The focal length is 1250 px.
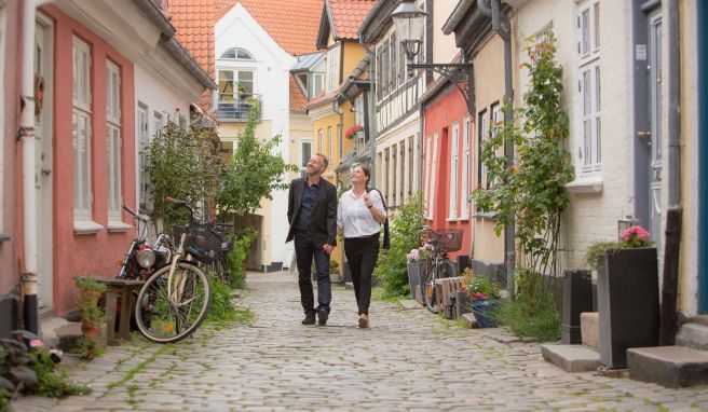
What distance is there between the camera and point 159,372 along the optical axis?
866 centimetres

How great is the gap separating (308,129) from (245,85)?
379 cm

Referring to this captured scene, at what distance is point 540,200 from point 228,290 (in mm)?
4974

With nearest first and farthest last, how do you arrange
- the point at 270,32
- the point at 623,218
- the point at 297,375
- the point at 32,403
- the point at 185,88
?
the point at 32,403, the point at 297,375, the point at 623,218, the point at 185,88, the point at 270,32

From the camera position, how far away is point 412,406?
7207 mm

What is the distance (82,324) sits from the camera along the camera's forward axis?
9094 mm

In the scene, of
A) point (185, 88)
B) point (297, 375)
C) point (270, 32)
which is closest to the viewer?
point (297, 375)

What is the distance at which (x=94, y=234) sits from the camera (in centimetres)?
1216

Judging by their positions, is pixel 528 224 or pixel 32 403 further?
pixel 528 224

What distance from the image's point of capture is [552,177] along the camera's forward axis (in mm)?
12062

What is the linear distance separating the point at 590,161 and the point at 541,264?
169 centimetres

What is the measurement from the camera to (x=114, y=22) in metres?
13.0

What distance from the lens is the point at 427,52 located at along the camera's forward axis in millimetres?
25859

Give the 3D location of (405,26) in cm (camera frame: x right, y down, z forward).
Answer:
(70, -245, 1702)

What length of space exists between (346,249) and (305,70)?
144 feet

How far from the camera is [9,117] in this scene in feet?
28.6

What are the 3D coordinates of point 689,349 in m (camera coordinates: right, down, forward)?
(2.14, 0.92, 7.97)

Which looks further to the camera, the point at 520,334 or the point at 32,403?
the point at 520,334

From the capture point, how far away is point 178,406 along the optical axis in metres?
7.08

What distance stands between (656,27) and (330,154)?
41.6m

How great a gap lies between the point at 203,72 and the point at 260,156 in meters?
15.4

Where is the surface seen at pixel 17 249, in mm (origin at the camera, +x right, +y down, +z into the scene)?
(-2413, 314, 8977)

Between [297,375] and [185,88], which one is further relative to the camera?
[185,88]
